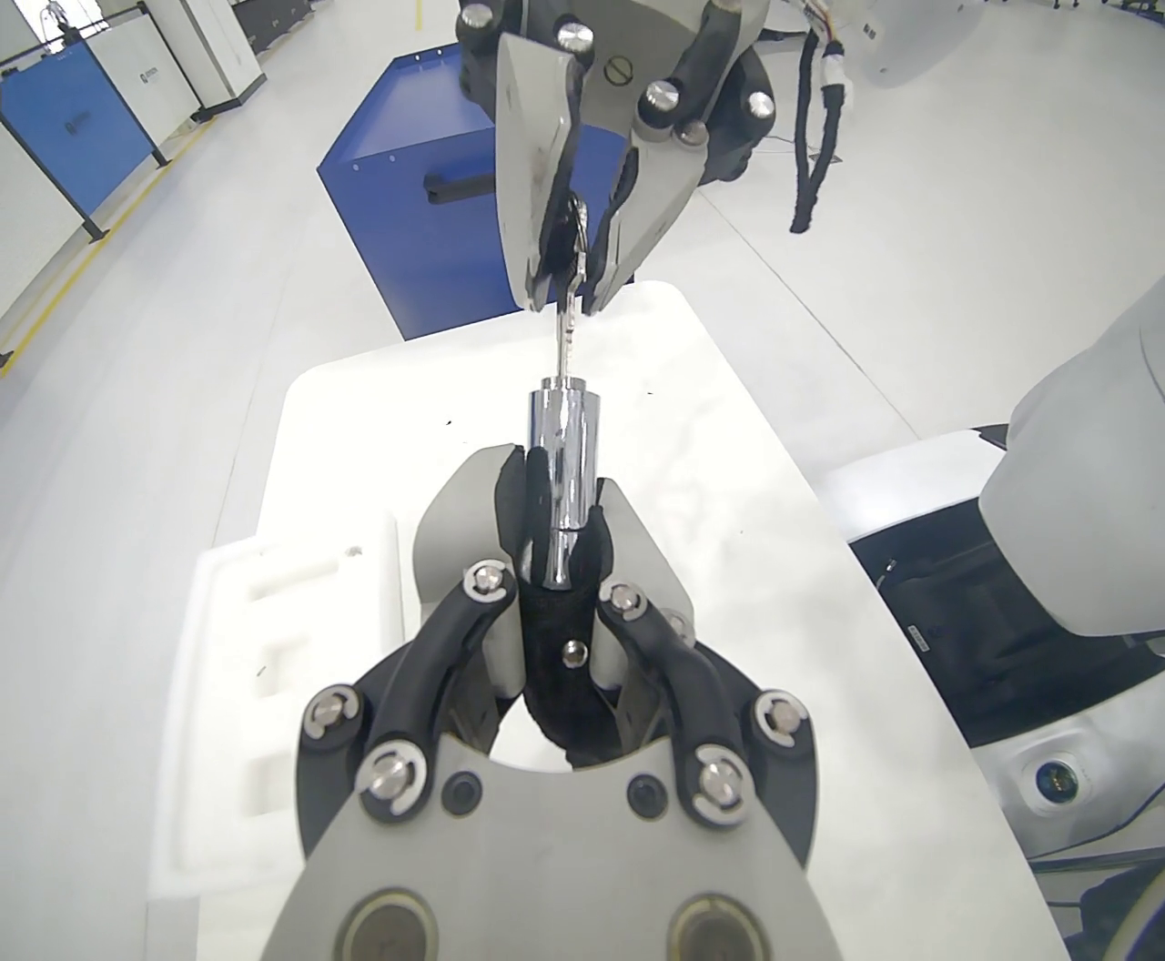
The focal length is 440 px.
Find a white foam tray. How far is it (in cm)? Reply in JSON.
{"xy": [273, 582], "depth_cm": 42.4}
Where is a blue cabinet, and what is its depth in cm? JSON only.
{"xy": [410, 237], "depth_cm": 61.3}
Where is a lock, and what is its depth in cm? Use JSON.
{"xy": [561, 427], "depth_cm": 11.2}
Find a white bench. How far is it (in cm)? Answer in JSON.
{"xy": [728, 473], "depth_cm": 45.2}
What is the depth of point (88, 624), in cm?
120.6
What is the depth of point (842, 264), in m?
1.593
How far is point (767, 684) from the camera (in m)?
0.335
